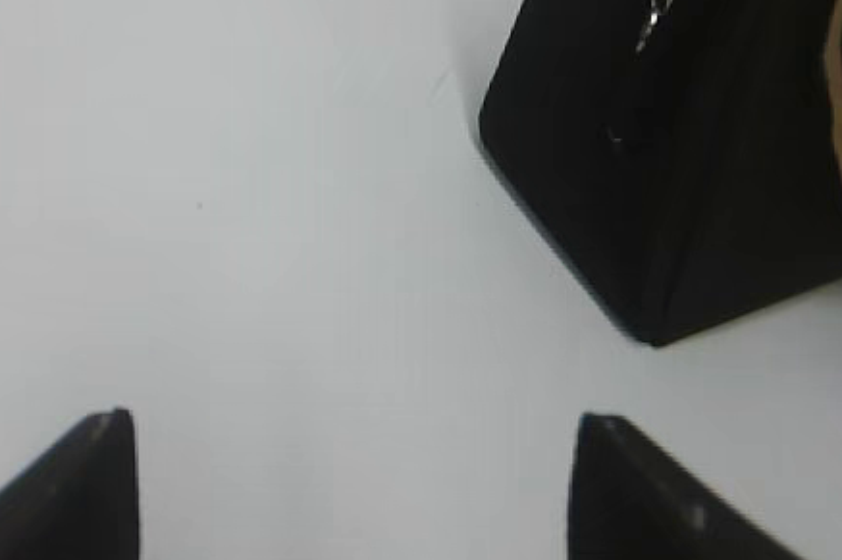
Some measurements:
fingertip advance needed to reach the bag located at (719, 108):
9 inches
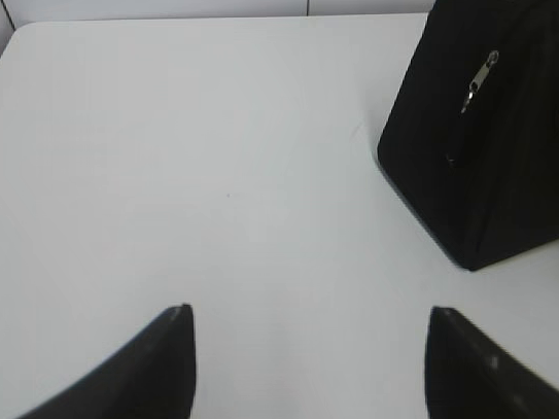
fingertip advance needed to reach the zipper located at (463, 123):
10 inches
